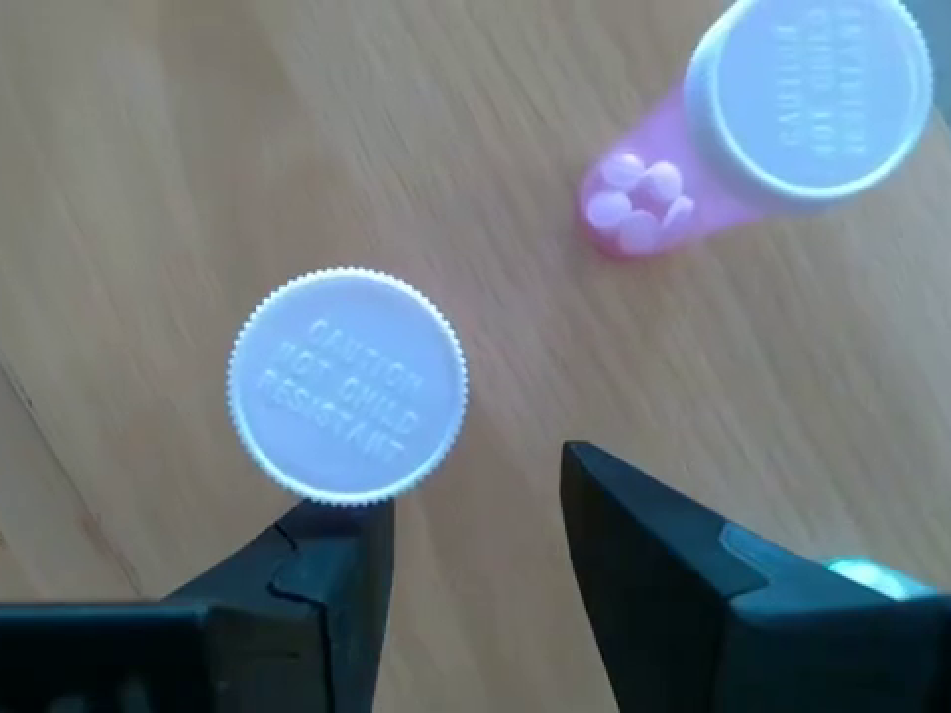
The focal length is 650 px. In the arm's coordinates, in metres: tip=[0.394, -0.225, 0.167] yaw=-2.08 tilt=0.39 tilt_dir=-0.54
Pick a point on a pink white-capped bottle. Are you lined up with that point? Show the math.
Pink white-capped bottle: at (791, 119)
Going straight down, the gripper lands at: (477, 451)
Error right in the image ≈ 0.029 m
Error up in the image ≈ 0.044 m
Image right, in the arm's axes = (cos(yaw), sin(yaw)) = (cos(-2.08), sin(-2.08)) = (-0.487, -0.873)
Image up, in the arm's axes = (-sin(yaw), cos(yaw)) = (0.873, -0.487)
Move = error right · image right + error up · image up = 0.029 · (-0.487, -0.873) + 0.044 · (0.873, -0.487) = (0.024, -0.047) m
Target = tip + move = (0.394, -0.225) + (0.024, -0.047) = (0.418, -0.272) m
Length of the move = √(0.024² + (-0.047)²) = 0.053 m
Lined up (within 0.02 m)? 0.053 ≥ 0.02, so no
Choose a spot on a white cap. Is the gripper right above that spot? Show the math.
White cap: at (345, 363)
Going straight down, the gripper lands at: (477, 451)
Error right in the image ≈ -0.020 m
Error up in the image ≈ 0.017 m
Image right, in the arm's axes = (cos(yaw), sin(yaw)) = (cos(-2.08), sin(-2.08)) = (-0.487, -0.873)
Image up, in the arm's axes = (-sin(yaw), cos(yaw)) = (0.873, -0.487)
Move = error right · image right + error up · image up = -0.020 · (-0.487, -0.873) + 0.017 · (0.873, -0.487) = (0.025, 0.009) m
Target = tip + move = (0.394, -0.225) + (0.025, 0.009) = (0.419, -0.216) m
Length of the move = √(0.025² + 0.009²) = 0.027 m
Lined up (within 0.02 m)? 0.027 ≥ 0.02, so no
